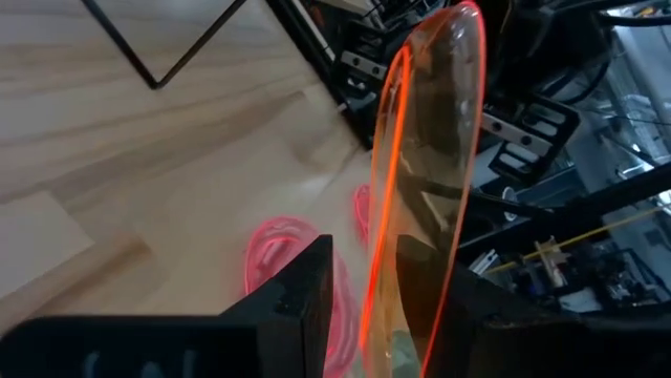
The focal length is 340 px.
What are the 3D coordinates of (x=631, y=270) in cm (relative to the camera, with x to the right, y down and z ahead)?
(257.2, 67.8, 293.8)

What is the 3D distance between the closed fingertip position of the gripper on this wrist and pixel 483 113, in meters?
0.171

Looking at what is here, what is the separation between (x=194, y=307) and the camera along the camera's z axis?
9.49 inches

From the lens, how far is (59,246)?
0.629 feet

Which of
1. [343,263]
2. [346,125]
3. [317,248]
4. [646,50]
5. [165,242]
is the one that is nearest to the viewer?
[317,248]

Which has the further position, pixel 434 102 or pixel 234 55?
pixel 234 55

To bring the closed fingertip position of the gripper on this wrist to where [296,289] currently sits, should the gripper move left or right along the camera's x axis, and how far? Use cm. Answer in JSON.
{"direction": "left", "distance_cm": 1.8}

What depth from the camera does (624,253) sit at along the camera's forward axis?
3.028 meters

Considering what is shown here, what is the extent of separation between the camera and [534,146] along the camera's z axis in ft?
0.730

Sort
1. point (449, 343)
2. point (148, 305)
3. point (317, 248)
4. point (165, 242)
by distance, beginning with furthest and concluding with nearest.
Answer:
point (165, 242)
point (148, 305)
point (317, 248)
point (449, 343)

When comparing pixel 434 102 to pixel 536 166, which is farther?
pixel 536 166

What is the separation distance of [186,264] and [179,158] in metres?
0.095

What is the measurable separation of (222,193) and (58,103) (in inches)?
5.31

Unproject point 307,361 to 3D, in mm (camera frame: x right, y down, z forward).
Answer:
(-6, 34, 68)

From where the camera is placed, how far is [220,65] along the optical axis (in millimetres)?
408

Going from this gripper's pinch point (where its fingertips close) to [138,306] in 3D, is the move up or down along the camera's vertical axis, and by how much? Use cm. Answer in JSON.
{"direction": "down", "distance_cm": 5.2}

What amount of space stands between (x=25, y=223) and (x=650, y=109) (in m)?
4.700

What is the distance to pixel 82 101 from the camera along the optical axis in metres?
0.243

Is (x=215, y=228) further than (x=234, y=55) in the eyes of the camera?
No

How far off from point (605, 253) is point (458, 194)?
12.967ft

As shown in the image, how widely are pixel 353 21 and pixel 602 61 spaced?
0.188 metres

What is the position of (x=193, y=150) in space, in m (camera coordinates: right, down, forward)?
(-0.132, -0.038, 0.310)

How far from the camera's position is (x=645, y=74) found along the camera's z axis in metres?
3.375

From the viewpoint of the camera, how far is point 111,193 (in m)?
0.230

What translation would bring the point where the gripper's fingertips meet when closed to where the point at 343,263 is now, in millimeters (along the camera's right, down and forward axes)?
(-3, 69, 317)

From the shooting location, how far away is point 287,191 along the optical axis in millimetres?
401

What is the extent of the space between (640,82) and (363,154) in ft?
13.879
